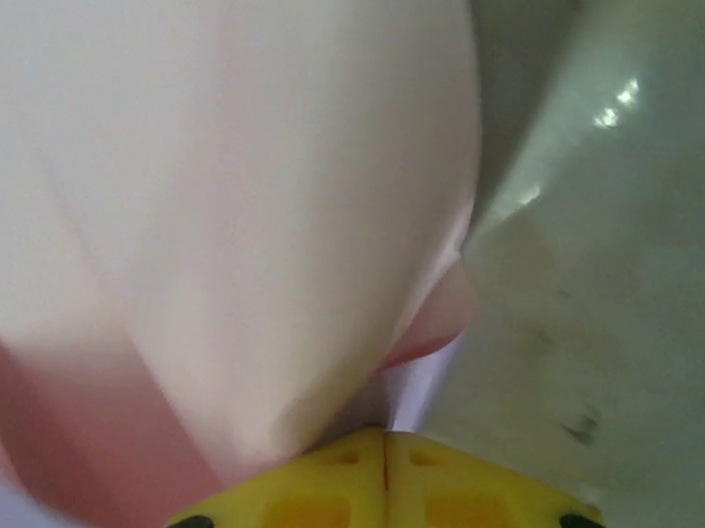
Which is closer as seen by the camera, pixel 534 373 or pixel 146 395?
pixel 534 373

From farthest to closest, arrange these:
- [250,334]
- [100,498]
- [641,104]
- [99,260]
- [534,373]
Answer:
[100,498], [99,260], [250,334], [534,373], [641,104]

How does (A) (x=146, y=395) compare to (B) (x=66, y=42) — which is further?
(A) (x=146, y=395)

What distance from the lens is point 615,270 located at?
0.231ft

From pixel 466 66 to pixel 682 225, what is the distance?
34 mm

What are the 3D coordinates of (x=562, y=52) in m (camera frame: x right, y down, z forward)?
(0.026, -0.026, 0.065)

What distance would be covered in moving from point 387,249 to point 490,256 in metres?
0.017

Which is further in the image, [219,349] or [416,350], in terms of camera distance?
[219,349]

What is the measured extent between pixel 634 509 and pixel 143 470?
118mm

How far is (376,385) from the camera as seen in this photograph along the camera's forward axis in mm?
96

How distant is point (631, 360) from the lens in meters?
0.074

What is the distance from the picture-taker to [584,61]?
64 millimetres

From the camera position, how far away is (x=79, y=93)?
0.371 ft

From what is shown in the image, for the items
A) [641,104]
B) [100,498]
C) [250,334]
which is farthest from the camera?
[100,498]

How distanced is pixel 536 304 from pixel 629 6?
4.0cm

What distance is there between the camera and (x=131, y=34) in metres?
0.100

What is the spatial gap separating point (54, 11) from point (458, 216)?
3.50 inches

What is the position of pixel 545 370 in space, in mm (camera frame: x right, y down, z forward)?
(29, 16, 81)

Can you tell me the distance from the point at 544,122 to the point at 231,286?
0.066 m

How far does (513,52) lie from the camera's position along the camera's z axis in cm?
6.8

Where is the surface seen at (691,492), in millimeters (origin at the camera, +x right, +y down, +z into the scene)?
(49, 33, 77)

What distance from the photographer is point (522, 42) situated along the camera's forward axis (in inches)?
2.65

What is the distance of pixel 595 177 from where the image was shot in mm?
68
